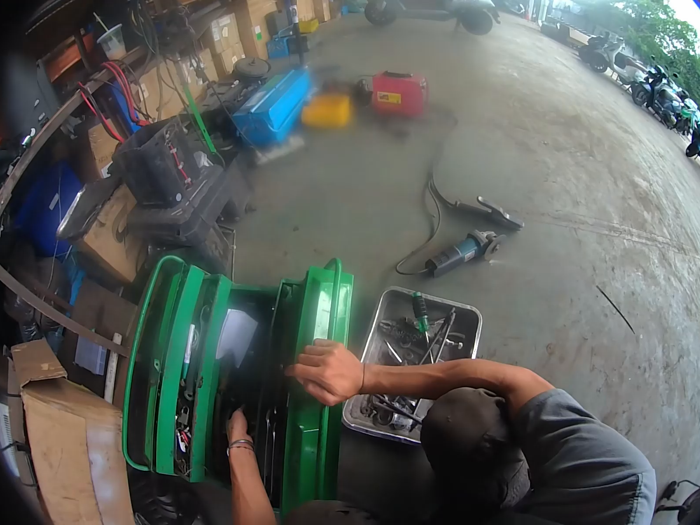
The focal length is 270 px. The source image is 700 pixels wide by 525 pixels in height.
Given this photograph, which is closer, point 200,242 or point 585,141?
point 200,242

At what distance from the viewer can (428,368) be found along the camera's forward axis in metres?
0.384

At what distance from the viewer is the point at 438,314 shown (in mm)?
684

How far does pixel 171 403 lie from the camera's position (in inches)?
18.50

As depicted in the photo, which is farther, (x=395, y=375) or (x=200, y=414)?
(x=200, y=414)

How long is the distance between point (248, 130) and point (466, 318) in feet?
3.876

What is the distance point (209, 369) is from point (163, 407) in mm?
164

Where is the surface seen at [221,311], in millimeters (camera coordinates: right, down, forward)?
(-332, 126, 630)

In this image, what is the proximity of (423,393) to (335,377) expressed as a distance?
0.136 m

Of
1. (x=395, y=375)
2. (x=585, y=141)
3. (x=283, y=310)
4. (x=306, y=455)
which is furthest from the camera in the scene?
(x=585, y=141)

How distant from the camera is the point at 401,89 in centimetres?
116.8

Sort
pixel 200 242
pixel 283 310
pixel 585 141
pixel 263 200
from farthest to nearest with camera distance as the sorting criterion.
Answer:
pixel 585 141 > pixel 263 200 > pixel 200 242 > pixel 283 310

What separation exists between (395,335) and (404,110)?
1.120 meters

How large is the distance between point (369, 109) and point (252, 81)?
3.083ft

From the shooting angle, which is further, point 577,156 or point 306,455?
point 577,156

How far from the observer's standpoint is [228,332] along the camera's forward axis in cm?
63.8

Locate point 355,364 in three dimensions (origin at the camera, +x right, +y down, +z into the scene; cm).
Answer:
(0.8, 16.6, 41.7)

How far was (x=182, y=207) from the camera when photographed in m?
0.587

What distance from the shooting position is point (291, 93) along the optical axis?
1.239m

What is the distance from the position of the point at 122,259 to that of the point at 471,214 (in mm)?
1241

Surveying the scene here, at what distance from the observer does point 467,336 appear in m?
0.640

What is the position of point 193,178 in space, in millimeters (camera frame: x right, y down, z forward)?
(-450, -238, 653)

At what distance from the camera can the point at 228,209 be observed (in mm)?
908
